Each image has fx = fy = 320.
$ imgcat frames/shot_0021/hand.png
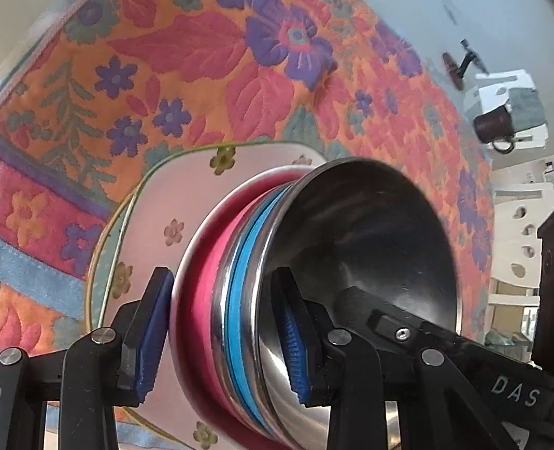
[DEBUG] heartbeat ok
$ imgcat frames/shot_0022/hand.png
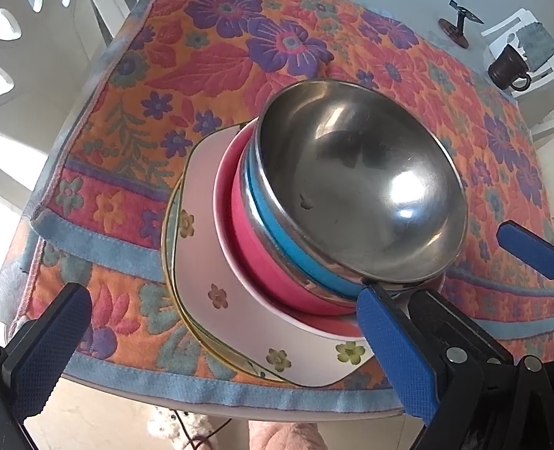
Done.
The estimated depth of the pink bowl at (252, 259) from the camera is one hundred forty-five millimetres.
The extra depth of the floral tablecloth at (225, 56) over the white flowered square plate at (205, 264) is one hundred nine millimetres.
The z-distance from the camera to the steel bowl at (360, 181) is one hundred eighty-one millimetres.
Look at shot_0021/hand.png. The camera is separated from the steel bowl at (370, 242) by one hundred fifty-three millimetres.
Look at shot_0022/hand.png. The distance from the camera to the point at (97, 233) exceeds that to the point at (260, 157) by seventy-eight millimetres.
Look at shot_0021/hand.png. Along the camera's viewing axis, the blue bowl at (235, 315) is ninety millimetres out.
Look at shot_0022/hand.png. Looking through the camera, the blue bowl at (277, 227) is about one hundred twenty-four millimetres away.
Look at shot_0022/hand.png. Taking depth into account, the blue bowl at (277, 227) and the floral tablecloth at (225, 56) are two hundred forty-five millimetres apart.
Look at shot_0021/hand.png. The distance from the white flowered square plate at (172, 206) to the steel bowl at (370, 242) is ninety-seven millimetres.
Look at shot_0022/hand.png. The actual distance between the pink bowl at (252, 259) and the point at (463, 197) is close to one hundred sixteen millimetres.
